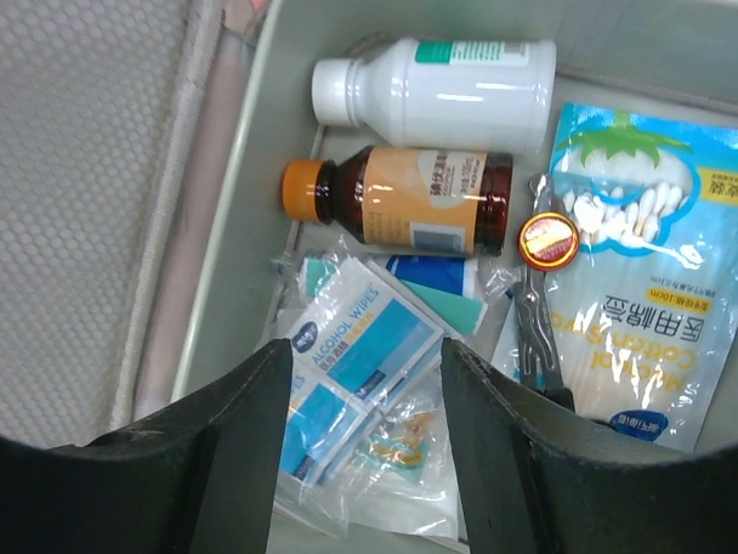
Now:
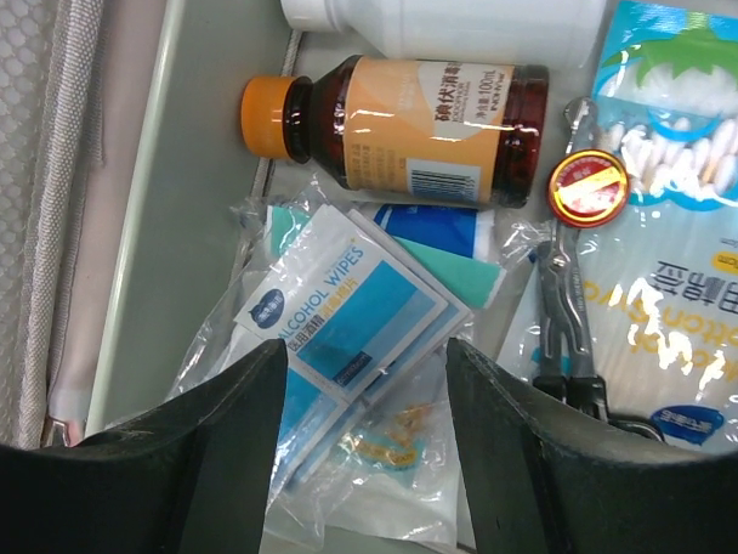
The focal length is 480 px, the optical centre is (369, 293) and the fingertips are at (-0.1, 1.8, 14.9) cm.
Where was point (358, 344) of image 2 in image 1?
[375, 364]
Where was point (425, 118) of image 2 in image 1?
[423, 192]
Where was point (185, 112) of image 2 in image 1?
[245, 191]
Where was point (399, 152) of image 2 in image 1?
[404, 217]
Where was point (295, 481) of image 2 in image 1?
[325, 478]
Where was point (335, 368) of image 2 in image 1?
[357, 384]
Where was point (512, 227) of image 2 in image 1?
[492, 272]
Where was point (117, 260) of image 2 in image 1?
[192, 301]
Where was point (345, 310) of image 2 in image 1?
[365, 337]
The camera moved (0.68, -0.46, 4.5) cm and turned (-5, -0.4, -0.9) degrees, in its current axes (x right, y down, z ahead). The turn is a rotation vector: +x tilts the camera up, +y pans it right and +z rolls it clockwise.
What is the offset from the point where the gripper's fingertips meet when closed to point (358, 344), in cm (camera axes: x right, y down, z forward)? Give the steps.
Same point in image 1: (375, 364)
Lens distortion: small
Without the rotation = (375, 364) rotated by (5, 0.4, 0.9) degrees = (378, 322)
Disparity in y = 322 - 344 = -22 px
Pixels from centre = 322 - 293 = 29 px
Depth = (focal length * move down - pixels from centre * move ahead) / disparity = (480 * (-0.46) - 29 * 4.5) / (-22) = (-220.8 - 130.5) / (-22) = -351.3 / (-22) = 16.0 cm
Right of the camera = (x - centre x) * depth / focal length = (358 - 369) * 16.0 / 480 = -0.4 cm
Down from the camera = (y - centre y) * depth / focal length = (344 - 293) * 16.0 / 480 = 1.7 cm
From the fingertips = (right, down, depth) - fingertips = (-0.4, 1.7, 16.0) - (-0.1, 1.8, 14.9) = (-0.3, -0.1, 1.1) cm
Between the fingers? maybe
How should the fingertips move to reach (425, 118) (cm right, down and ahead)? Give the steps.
Same point in image 1: (423, 192)
Lens distortion: small
Without the rotation = (423, 192) rotated by (5, 0.4, 0.9) degrees = (430, 148)
Disparity in y = 148 - 118 = 30 px
Pixels from centre = 148 - 293 = -145 px
Depth = (focal length * move down - pixels from centre * move ahead) / disparity = (480 * (-0.46) - (-145) * 4.5) / 30 = (-220.8 - (-652.5)) / 30 = 431.7 / 30 = 14.4 cm
Right of the camera = (x - centre x) * depth / focal length = (425 - 369) * 14.4 / 480 = 1.7 cm
Down from the camera = (y - centre y) * depth / focal length = (118 - 293) * 14.4 / 480 = -5.2 cm
From the fingertips = (right, down, depth) - fingertips = (1.7, -5.2, 14.4) - (-0.1, 1.8, 14.9) = (1.8, -7.0, -0.5) cm
Between the fingers? no
